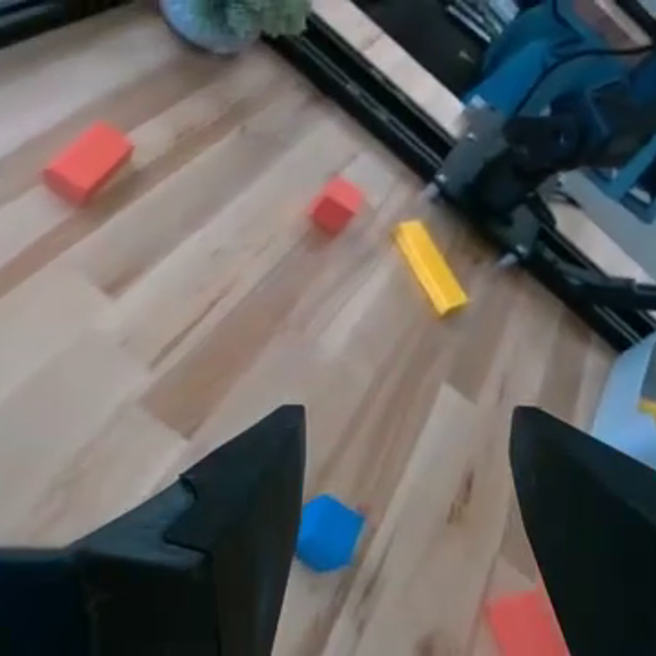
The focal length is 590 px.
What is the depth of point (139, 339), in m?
0.366
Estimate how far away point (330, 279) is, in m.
0.474
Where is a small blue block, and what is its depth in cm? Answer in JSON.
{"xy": [330, 520], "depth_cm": 34.0}
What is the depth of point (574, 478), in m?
0.083
